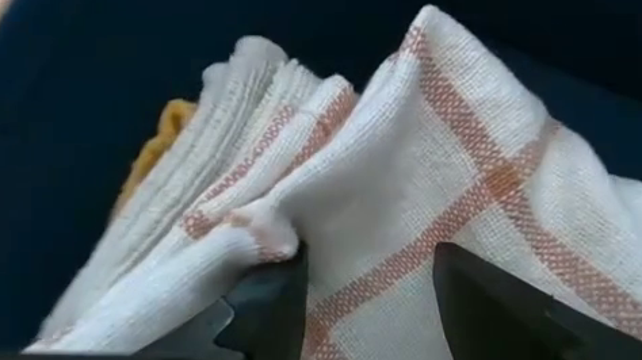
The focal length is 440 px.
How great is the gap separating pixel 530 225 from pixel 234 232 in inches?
2.71

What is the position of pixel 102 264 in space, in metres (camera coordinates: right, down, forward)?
(-0.055, 0.021, 0.111)

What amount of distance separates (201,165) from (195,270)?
32 mm

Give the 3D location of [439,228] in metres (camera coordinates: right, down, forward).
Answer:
(0.029, 0.012, 0.108)

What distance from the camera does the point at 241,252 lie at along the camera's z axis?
3.59 inches

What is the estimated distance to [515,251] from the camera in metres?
0.103

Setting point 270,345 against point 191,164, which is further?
point 191,164

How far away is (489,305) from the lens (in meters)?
0.077

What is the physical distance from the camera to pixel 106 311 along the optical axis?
3.58 inches

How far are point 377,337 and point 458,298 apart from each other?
0.089 feet

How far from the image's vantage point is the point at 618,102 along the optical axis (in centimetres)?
18.8

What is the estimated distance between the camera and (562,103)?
0.192 m

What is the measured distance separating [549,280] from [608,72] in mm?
127

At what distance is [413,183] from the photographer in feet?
0.356

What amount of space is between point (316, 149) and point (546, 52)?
14.3 centimetres

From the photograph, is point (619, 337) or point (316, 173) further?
point (316, 173)

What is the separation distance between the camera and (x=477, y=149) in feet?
0.344

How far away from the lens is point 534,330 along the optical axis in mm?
64

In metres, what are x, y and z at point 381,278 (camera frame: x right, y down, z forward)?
(0.015, 0.025, 0.109)

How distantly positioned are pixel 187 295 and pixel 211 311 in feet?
0.078

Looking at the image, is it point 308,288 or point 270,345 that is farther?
point 308,288
